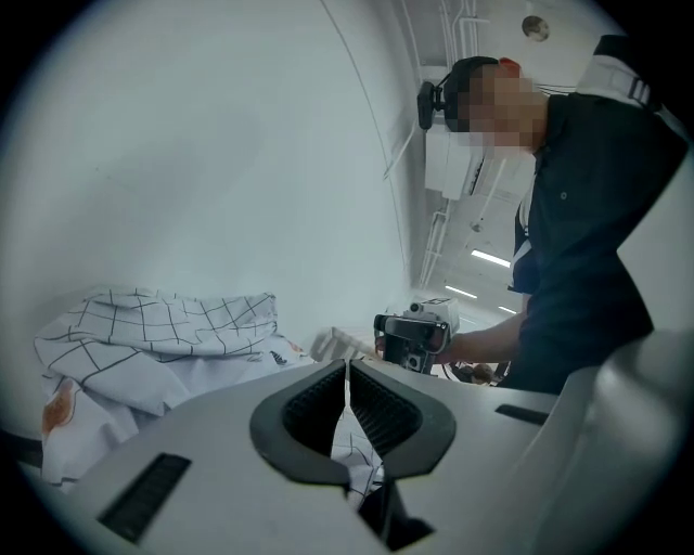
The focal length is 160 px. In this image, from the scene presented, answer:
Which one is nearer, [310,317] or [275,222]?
[275,222]

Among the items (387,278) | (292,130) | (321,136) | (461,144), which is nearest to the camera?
(292,130)

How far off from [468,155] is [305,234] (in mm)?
1918

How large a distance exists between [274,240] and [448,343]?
67.0 centimetres

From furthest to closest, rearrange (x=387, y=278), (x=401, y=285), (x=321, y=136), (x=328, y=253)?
(x=401, y=285)
(x=387, y=278)
(x=328, y=253)
(x=321, y=136)

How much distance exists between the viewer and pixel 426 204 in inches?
112.86

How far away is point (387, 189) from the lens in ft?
4.648

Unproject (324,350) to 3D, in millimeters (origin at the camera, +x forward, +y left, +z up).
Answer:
(1166, 155, -555)

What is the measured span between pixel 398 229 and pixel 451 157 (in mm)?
1103

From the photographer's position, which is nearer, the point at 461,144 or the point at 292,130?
the point at 292,130

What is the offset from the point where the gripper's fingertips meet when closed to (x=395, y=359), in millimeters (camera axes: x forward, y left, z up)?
(187, -91, -110)

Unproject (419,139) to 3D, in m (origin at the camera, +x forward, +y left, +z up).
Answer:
(1.650, -0.960, 1.802)

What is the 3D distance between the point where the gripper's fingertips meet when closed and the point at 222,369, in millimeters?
317

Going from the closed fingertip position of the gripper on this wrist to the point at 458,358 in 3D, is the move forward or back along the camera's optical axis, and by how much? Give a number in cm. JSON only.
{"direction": "forward", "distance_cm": 16.5}

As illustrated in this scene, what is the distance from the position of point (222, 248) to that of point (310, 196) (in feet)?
1.481

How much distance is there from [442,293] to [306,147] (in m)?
6.706

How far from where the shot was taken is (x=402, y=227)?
2294 mm

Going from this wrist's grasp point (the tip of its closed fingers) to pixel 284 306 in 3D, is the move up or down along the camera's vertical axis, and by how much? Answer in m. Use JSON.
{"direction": "down", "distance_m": 0.094}

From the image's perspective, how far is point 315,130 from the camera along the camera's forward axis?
1.886 ft

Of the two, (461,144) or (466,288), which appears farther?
(466,288)

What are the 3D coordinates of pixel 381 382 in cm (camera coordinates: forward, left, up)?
(7.5, -1.8, -5.4)

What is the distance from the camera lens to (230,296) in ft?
1.736

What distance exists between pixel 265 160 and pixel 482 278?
6.333m

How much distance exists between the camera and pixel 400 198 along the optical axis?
1.815 meters

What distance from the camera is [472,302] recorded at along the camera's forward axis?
17.342ft

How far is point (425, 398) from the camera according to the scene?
5.7 cm

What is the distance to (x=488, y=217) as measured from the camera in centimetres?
252.4
